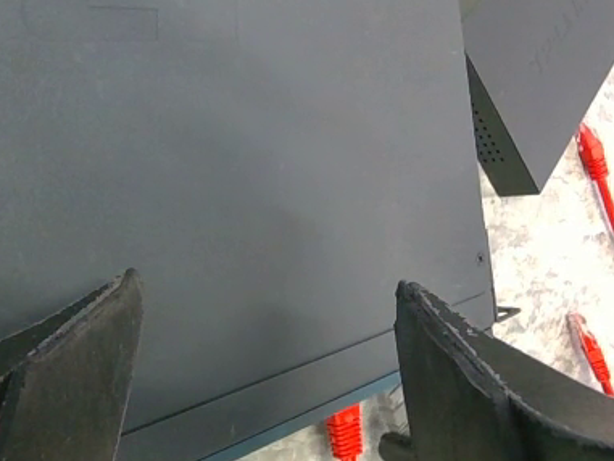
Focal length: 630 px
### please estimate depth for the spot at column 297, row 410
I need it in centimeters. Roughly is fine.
About 20 cm

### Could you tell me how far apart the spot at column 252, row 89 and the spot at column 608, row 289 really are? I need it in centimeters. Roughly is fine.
About 33 cm

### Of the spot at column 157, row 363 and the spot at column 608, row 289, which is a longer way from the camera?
The spot at column 608, row 289

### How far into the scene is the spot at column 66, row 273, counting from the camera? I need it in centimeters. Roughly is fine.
About 16 cm

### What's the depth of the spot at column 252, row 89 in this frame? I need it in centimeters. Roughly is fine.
About 19 cm

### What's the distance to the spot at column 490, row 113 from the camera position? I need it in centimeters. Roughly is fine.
About 31 cm

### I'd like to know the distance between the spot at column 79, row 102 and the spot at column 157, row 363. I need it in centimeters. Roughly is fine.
About 7 cm

